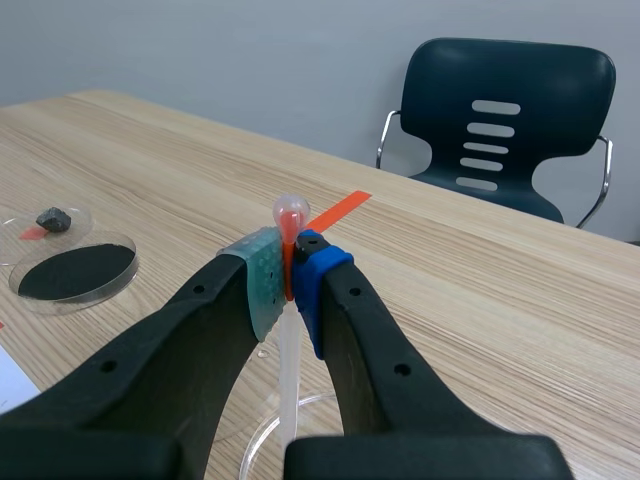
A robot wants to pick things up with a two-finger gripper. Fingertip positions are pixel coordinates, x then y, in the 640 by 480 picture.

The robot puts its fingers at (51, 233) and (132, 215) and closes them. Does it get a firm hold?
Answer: No

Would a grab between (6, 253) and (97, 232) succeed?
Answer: No

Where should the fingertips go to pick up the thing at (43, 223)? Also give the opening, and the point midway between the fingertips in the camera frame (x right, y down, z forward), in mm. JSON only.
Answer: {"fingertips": [[11, 236], [96, 218]], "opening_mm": 70, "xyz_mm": [-251, -10, 359]}

